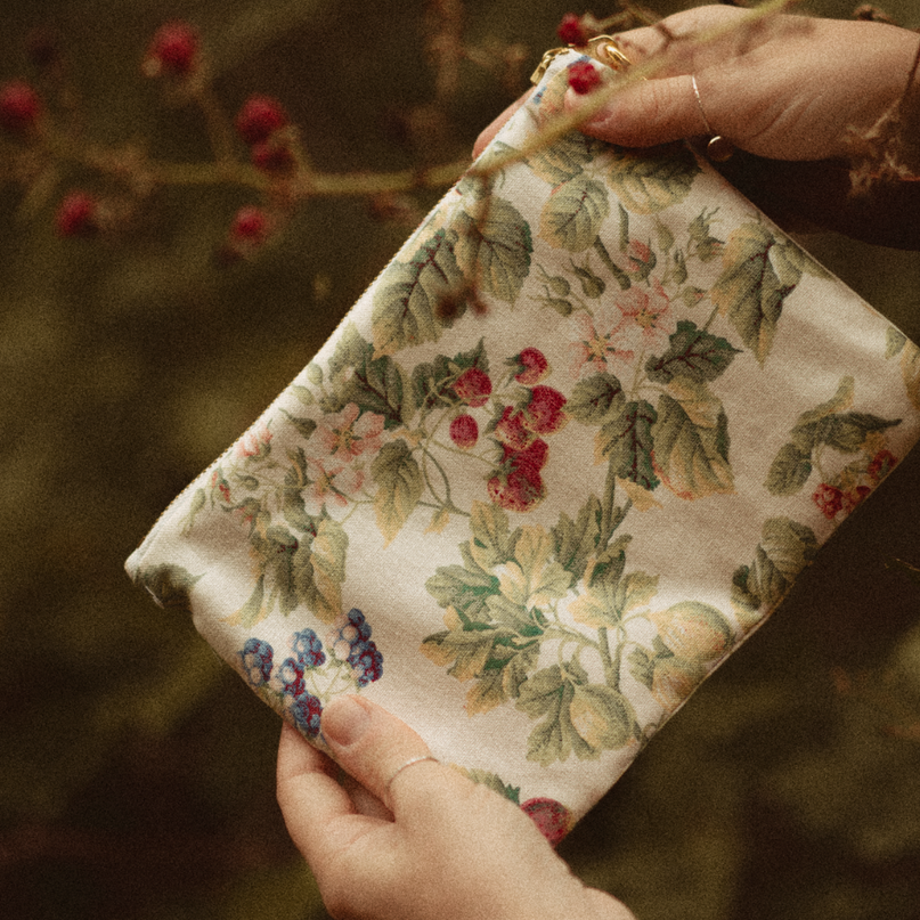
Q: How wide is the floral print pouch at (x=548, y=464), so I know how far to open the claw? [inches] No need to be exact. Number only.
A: 9
